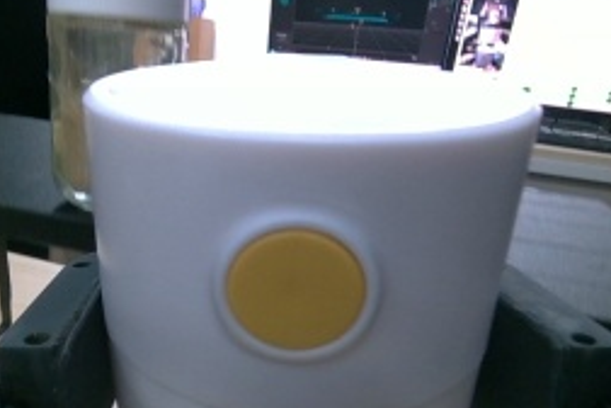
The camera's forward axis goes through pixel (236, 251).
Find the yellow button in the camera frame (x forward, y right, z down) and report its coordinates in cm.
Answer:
(5.6, 0.7, 0.3)
